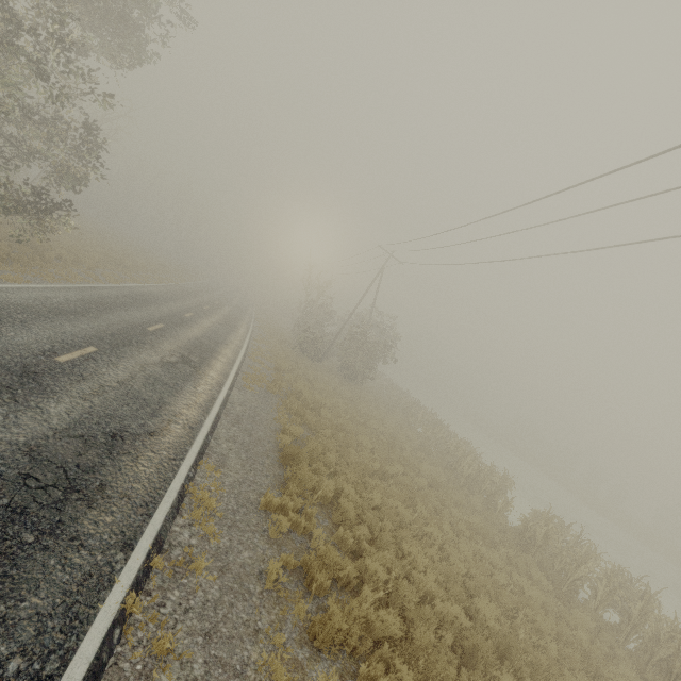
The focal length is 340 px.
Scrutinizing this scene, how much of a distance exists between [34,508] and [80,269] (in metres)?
17.3

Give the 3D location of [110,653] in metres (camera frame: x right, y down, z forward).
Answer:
(-2.39, 3.26, 3.54)

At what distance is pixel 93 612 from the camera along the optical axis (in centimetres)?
371

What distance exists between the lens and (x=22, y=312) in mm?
9227

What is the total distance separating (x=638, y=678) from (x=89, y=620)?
1235 cm

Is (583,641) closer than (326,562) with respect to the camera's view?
No

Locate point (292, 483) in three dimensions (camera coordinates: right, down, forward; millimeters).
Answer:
(-1186, 3507, 8344)

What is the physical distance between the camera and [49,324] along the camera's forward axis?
9.34 meters

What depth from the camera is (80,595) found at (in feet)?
12.4

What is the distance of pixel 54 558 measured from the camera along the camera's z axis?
397cm

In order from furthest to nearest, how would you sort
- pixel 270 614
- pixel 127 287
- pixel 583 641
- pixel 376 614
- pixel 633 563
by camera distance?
pixel 633 563 → pixel 127 287 → pixel 583 641 → pixel 376 614 → pixel 270 614

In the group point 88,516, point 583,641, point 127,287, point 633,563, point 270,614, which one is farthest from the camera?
point 633,563

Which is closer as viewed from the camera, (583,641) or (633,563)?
(583,641)

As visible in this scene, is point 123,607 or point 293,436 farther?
point 293,436

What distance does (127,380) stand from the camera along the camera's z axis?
8.70m

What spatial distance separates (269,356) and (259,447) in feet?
41.4

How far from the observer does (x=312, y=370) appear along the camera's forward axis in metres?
23.1

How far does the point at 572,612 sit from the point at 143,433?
12763 mm

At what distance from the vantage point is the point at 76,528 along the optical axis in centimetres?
443

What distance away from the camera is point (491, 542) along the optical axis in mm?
12180

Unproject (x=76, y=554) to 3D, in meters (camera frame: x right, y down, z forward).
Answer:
(-3.22, 2.61, 4.14)

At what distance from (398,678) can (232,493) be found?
419cm
